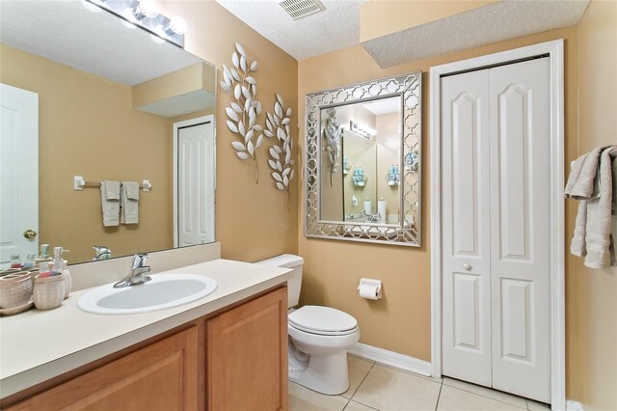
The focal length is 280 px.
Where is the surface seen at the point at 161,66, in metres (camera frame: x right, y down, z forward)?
(-0.79, -0.75, 1.49)

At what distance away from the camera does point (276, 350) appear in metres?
1.35

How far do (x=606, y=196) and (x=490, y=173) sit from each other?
77 cm

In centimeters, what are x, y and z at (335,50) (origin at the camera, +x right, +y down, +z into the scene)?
(23, -129, 233)

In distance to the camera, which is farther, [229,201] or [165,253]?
[229,201]

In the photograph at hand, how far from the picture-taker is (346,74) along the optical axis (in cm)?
229

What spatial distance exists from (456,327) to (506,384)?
407 mm

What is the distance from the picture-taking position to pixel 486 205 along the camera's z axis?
1.80 metres

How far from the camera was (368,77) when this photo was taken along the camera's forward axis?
2191 millimetres

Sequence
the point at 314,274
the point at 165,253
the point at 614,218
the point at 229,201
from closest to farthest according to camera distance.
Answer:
the point at 614,218, the point at 165,253, the point at 229,201, the point at 314,274

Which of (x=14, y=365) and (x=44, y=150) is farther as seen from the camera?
(x=44, y=150)

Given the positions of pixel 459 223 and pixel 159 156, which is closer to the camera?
pixel 159 156

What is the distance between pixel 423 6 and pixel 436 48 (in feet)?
1.16

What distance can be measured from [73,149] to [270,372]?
1319 millimetres

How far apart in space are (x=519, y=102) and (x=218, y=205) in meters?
1.98

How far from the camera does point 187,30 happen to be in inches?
63.7

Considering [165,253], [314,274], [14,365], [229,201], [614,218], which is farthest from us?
[314,274]

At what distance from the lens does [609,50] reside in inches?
47.2

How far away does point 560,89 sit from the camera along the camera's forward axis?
160cm

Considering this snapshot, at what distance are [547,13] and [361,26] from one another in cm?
98

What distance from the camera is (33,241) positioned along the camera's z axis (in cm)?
109

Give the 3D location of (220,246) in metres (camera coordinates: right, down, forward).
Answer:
(-0.57, 0.26, 1.80)

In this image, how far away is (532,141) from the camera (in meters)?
1.69
